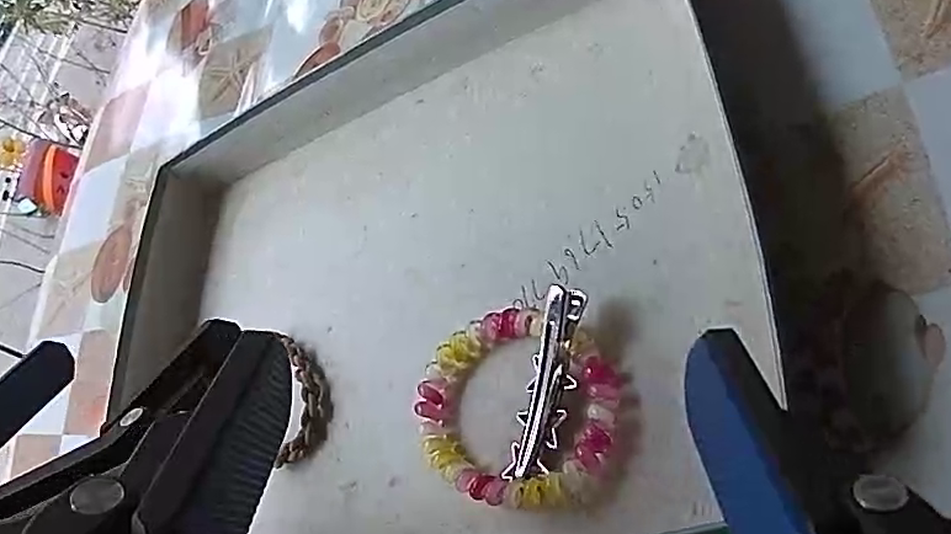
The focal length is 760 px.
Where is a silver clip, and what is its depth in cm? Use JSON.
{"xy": [542, 417], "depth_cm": 21.2}
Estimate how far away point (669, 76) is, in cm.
25.8
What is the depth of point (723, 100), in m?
0.21
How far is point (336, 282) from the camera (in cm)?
30.5
